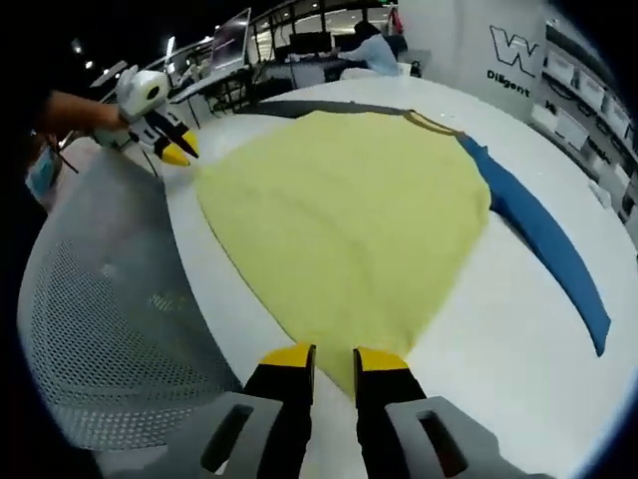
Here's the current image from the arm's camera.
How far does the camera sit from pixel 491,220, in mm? 188 millimeters.
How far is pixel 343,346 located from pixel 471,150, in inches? 14.1 inches.
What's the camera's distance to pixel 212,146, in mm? 338 millimeters.
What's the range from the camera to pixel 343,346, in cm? 13.2 centimeters.
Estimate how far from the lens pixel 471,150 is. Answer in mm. 272 millimeters.
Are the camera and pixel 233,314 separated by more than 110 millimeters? Yes.
